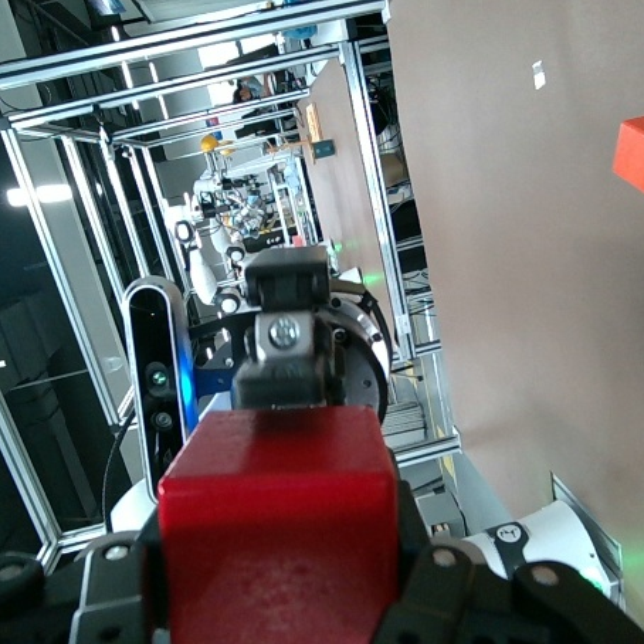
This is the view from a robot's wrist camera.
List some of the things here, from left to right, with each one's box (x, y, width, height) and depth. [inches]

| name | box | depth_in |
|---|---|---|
| aluminum frame | [37, 523, 69, 51] | 59.4 |
| aluminum frame | [340, 43, 76, 316] | 71.1 |
| aluminum frame | [394, 431, 68, 36] | 61.5 |

